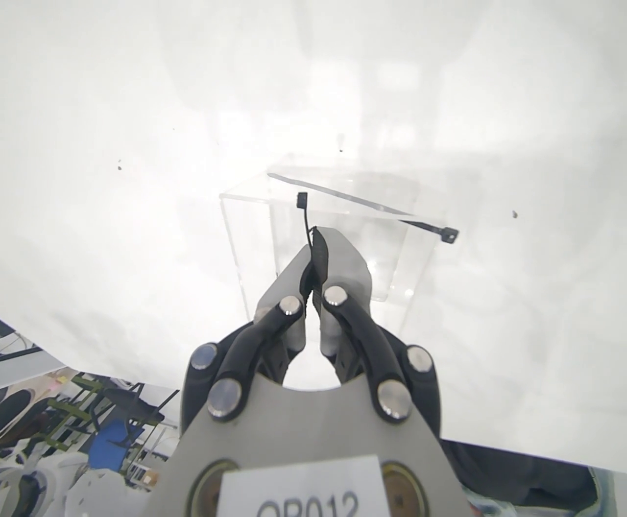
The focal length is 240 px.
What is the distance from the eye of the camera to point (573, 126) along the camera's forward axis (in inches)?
3.44

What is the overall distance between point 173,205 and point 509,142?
0.655 ft

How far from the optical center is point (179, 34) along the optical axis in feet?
0.323

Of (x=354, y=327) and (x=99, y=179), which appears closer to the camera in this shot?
(x=354, y=327)

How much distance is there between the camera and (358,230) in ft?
0.450

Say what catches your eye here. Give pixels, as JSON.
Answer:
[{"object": "clear plastic box", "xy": [244, 234]}]

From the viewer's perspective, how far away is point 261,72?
0.101 m

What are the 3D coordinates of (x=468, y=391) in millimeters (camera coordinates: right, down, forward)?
(138, 132, 200)

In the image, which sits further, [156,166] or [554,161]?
[156,166]

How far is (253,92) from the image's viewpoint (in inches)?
4.17

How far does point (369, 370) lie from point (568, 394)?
222mm

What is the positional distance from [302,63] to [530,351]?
0.757ft

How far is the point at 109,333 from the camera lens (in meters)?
0.332

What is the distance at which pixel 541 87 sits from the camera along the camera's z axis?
0.083 meters

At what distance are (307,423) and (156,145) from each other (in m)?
0.166

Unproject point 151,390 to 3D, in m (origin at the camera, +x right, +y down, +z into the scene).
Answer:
(-2.242, 1.946, 2.922)

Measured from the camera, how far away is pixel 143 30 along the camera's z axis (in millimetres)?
100

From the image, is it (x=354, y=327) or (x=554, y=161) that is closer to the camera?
(x=354, y=327)
